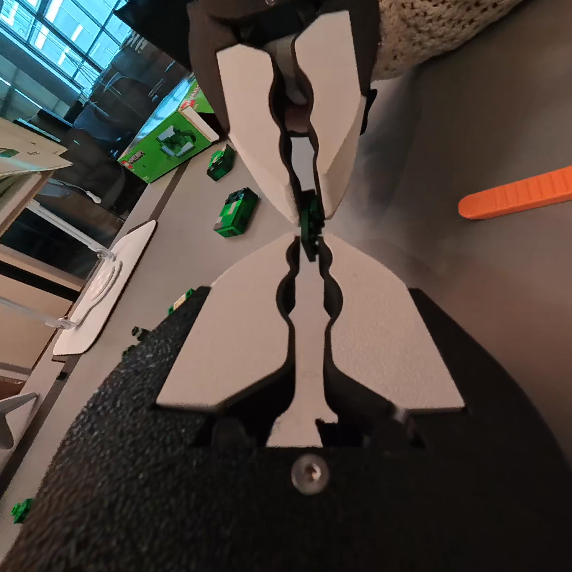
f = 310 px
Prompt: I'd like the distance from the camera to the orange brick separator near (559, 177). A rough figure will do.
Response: The camera is 13 cm from the orange brick separator near (559, 177).

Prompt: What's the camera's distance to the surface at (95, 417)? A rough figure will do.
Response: About 7 cm.

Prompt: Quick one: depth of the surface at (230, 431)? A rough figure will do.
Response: Its depth is about 6 cm.

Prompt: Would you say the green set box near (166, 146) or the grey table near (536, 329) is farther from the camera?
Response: That would be the green set box.

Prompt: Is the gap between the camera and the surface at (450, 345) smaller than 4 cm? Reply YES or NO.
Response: NO.

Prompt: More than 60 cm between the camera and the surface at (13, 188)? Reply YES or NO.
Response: NO.

